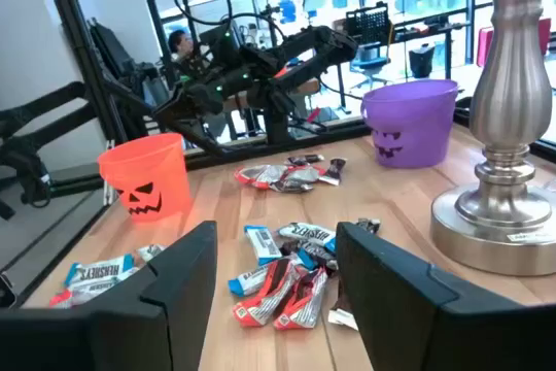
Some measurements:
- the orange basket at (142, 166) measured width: 12.1 centimeters.
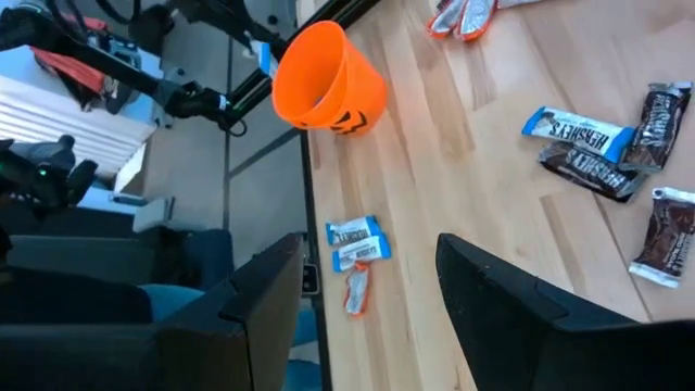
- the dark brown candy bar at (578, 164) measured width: 3.0 centimeters.
